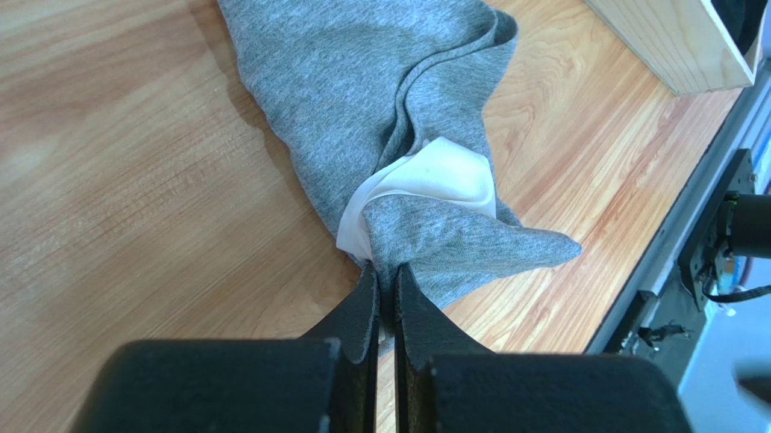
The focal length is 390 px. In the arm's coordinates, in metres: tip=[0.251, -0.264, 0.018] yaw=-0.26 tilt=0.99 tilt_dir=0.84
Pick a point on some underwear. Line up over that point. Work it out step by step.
Underwear: at (380, 99)
Spot straight below the gripper: (370, 265)
Offset right in the picture ≈ -0.008 m (measured parallel to the ground, though from here the point appears right of the landing spot)
Offset up in the picture ≈ 0.062 m
Picture right, in the arm's axes = (cos(yaw), sin(yaw)) = (cos(-0.26), sin(-0.26)) = (0.966, -0.257)
Picture up, in the arm's axes = (-sin(yaw), cos(yaw)) = (0.257, 0.966)
Move = offset right × picture right + offset up × picture up = -0.008 × (0.966, -0.257) + 0.062 × (0.257, 0.966) = (0.008, 0.062) m
Target = tip + move = (0.251, -0.264) + (0.008, 0.062) = (0.259, -0.202) m
Distance to move = √(0.008² + 0.062²) = 0.063 m
Lined up before moving (within 0.02 m)? 0.063 ≥ 0.02, so no
